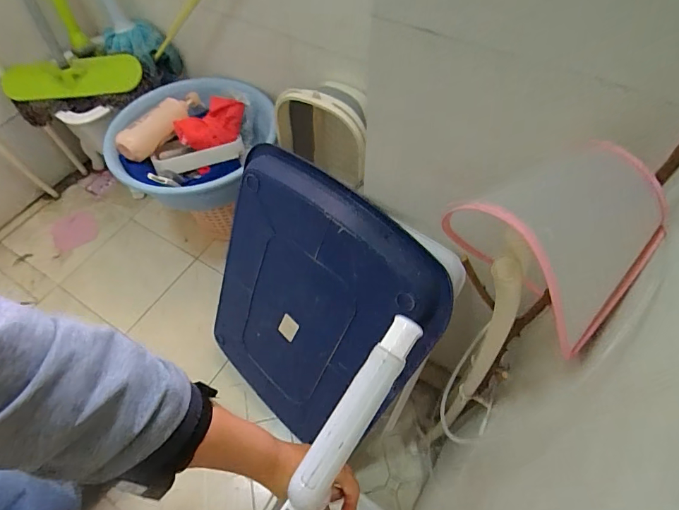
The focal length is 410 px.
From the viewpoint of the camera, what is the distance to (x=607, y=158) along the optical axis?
0.43 m

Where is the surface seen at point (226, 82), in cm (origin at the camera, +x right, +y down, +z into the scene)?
(-38.4, -58.2, 140.3)

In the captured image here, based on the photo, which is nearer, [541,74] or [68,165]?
[541,74]

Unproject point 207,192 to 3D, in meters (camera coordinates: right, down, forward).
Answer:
(-0.336, -0.159, 1.053)

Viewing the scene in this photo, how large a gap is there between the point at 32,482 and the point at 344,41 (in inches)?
48.70

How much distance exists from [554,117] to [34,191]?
1876 millimetres

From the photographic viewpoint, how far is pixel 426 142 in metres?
0.63

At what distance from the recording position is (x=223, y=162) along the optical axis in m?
1.23

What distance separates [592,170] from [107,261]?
5.243ft

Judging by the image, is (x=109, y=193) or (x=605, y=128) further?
(x=109, y=193)

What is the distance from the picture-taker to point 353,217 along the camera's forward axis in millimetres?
733

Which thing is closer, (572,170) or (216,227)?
(572,170)

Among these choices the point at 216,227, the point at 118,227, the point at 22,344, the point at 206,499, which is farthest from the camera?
the point at 118,227

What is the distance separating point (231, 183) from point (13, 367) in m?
0.84

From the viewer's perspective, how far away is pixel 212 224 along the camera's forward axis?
148.2 cm

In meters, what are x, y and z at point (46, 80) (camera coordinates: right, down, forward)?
(-1.027, -0.609, 1.451)

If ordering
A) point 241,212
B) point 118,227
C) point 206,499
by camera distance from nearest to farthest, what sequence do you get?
point 241,212 < point 206,499 < point 118,227

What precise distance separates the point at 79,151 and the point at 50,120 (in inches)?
9.76

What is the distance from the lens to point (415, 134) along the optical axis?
0.63 meters

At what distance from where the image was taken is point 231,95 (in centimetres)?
135.8

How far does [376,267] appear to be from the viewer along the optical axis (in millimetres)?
725

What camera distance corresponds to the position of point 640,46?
396mm

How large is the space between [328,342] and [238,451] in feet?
1.59
